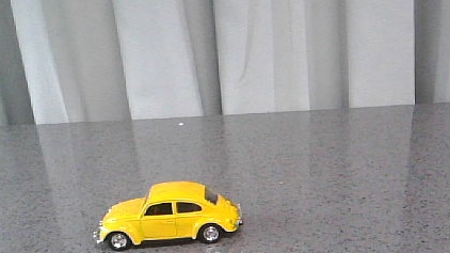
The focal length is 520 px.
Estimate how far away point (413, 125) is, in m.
0.664
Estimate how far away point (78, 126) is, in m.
0.728
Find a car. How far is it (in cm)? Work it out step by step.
Location: (177, 208)
Edges: (102, 219), (239, 208)
Apparent size = √((239 − 102)² + (219 − 208)²) = 137 px
True size ≈ 10.5 cm
Distance = focal length × true size ÷ apparent size = 520 × 10.5 ÷ 137 = 39.9 cm
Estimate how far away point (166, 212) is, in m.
0.396
